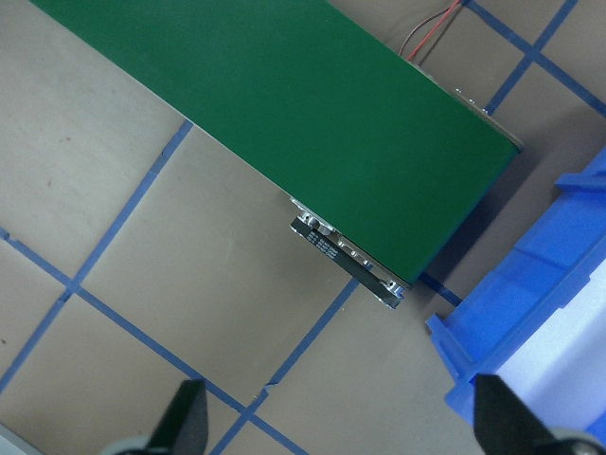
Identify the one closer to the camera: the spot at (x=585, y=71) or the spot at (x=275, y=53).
spot at (x=275, y=53)

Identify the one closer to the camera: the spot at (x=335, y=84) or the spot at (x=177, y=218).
spot at (x=335, y=84)

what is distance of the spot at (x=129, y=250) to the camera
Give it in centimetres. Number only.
47.0

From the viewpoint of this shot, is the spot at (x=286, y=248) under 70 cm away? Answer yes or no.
Yes

